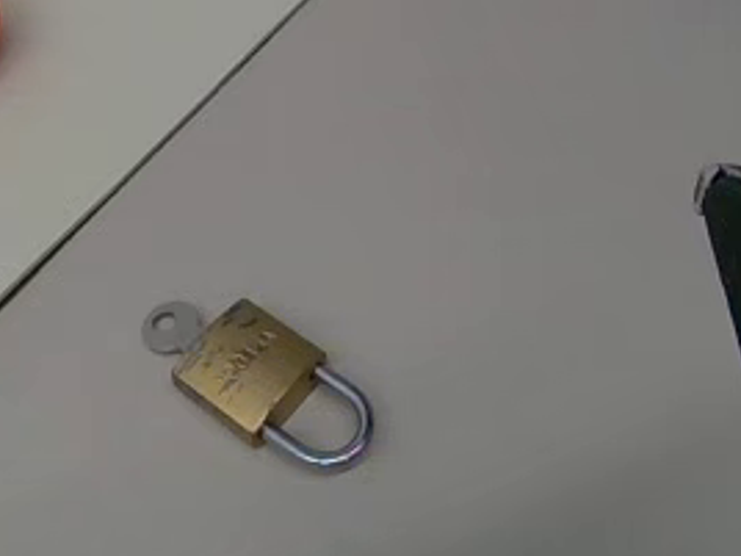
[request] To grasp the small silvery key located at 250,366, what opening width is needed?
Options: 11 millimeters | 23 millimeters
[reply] 23 millimeters
